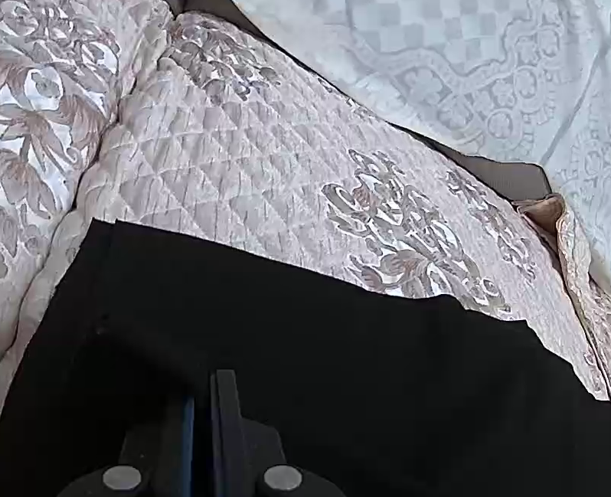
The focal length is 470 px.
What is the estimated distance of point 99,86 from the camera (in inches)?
11.30

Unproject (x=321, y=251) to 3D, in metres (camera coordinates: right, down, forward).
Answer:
(0.010, 0.002, 0.282)

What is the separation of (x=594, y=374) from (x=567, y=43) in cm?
40.1

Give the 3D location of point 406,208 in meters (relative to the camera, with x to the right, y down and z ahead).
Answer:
(0.085, -0.033, 0.389)

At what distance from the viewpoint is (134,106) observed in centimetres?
29.5

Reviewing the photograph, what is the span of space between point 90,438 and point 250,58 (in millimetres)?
392

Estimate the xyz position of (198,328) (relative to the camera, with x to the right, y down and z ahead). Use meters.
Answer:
(-0.042, 0.032, 0.181)

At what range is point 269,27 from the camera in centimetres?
46.3

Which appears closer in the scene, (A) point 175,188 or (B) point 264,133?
(A) point 175,188

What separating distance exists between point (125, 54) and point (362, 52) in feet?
0.84

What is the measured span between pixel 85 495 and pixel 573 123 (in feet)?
2.23

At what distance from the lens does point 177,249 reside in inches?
8.25

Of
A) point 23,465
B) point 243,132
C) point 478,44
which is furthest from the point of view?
point 478,44

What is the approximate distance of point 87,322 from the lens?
0.544 ft

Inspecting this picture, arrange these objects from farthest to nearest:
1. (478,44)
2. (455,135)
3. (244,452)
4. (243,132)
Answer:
(455,135) → (478,44) → (243,132) → (244,452)

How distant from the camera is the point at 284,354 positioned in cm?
19.0

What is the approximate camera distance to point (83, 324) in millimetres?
165

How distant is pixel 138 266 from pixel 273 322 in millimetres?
64

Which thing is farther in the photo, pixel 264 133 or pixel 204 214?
pixel 264 133

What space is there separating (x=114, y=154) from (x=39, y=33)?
12.7cm

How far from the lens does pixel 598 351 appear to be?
0.49 m

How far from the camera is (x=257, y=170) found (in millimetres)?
305

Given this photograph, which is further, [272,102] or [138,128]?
[272,102]
